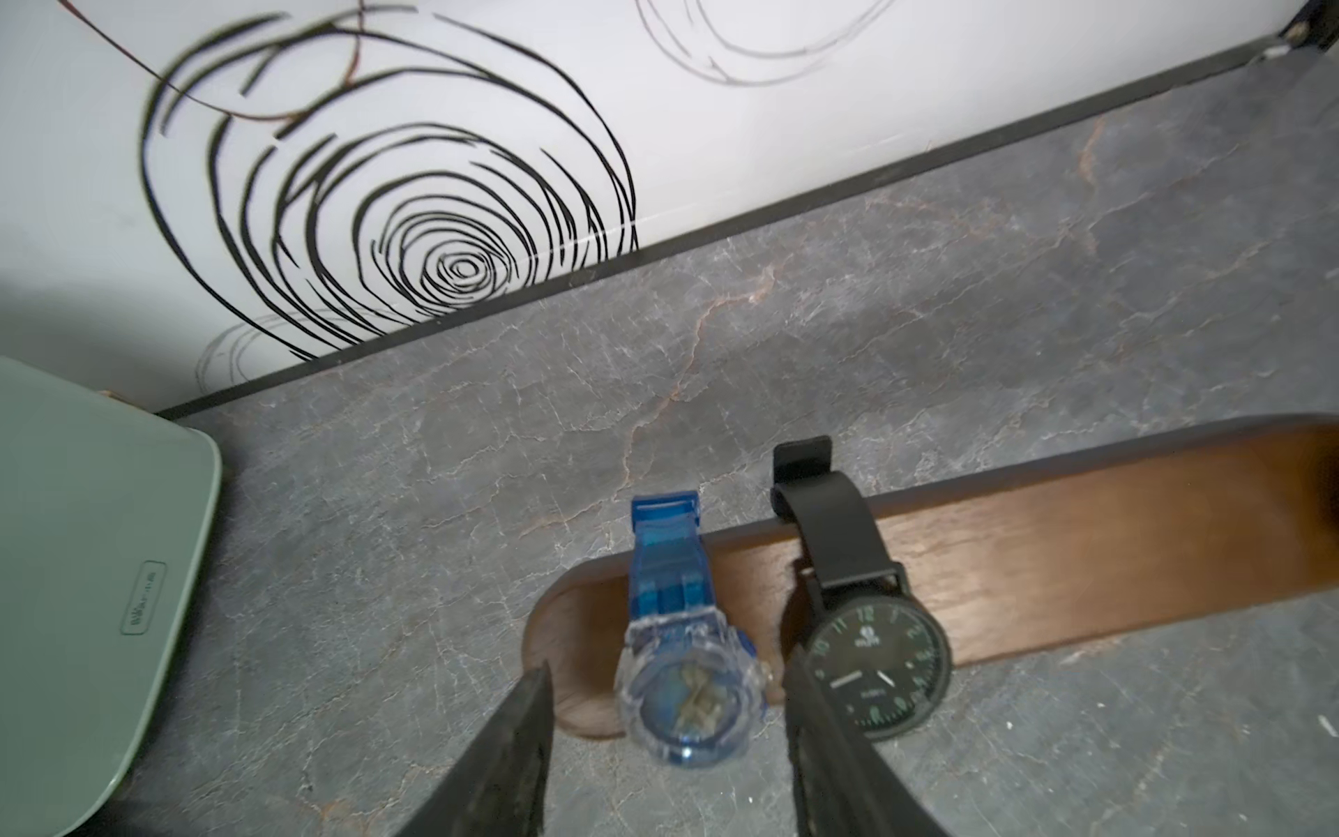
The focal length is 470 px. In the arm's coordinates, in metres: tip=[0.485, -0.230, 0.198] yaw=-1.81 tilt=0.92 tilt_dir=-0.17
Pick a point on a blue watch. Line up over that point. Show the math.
Blue watch: at (687, 695)
Spot straight below the gripper: (674, 684)
Gap right in the picture ≈ 0.003 m
Gap up in the picture ≈ -0.002 m
Picture right, in the arm's axes = (cos(yaw), sin(yaw)) = (cos(-1.81), sin(-1.81)) = (-0.237, -0.972)
Picture up, in the arm's axes = (-sin(yaw), cos(yaw)) = (0.972, -0.237)
Move = gap right * picture right + gap up * picture up = 0.003 * (-0.237, -0.972) + (-0.002) * (0.972, -0.237) = (-0.003, -0.002) m
Goal = tip + move = (0.485, -0.230) + (-0.003, -0.002) = (0.482, -0.232) m
Length of the move = sqrt((-0.003)^2 + (-0.002)^2) = 0.004 m
Lined up before the move (within 0.02 m)? 0.004 < 0.02, so yes
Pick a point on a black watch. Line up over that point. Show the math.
Black watch: at (877, 675)
Spot straight below the gripper: (674, 684)
Gap right in the picture ≈ 0.052 m
Gap up in the picture ≈ 0.001 m
Picture right, in the arm's axes = (cos(yaw), sin(yaw)) = (cos(-1.81), sin(-1.81)) = (-0.237, -0.972)
Picture up, in the arm's axes = (-sin(yaw), cos(yaw)) = (0.972, -0.237)
Move = gap right * picture right + gap up * picture up = 0.052 * (-0.237, -0.972) + 0.001 * (0.972, -0.237) = (-0.011, -0.051) m
Goal = tip + move = (0.485, -0.230) + (-0.011, -0.051) = (0.474, -0.281) m
Length of the move = sqrt((-0.011)^2 + (-0.051)^2) = 0.052 m
Lined up before the move (within 0.02 m)? 0.052 >= 0.02, so no
